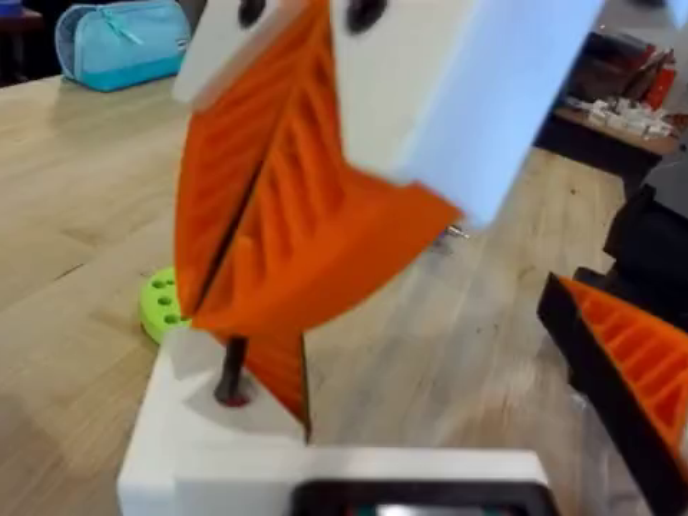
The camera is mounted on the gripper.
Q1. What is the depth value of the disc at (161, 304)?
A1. 36 cm

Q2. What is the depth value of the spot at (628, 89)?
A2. 171 cm

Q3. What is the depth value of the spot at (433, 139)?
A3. 10 cm

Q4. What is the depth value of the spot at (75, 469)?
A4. 27 cm

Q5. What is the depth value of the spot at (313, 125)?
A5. 13 cm

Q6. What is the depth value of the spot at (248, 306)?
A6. 12 cm

